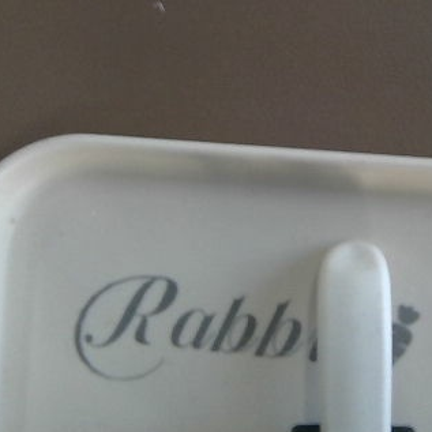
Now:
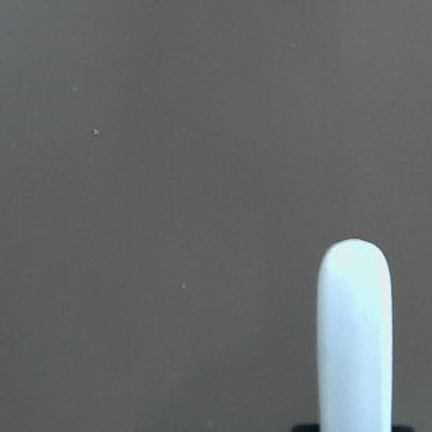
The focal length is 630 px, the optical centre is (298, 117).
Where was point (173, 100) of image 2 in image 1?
out of view
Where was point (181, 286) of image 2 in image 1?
out of view
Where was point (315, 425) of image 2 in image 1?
on the gripper
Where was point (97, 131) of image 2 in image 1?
out of view
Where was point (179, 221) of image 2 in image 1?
out of view
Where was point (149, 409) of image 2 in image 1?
out of view
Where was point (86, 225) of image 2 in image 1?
out of view
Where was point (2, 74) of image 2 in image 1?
out of view
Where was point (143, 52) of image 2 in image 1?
out of view
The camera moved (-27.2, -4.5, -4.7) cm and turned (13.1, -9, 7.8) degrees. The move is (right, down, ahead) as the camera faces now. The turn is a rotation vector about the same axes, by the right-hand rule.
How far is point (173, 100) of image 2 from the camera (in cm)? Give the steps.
Same point in image 1: out of view, so can't triangulate
Depth ≈ 32.7 cm
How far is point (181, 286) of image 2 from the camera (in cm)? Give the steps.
Same point in image 1: out of view, so can't triangulate
Depth ≈ 30.4 cm
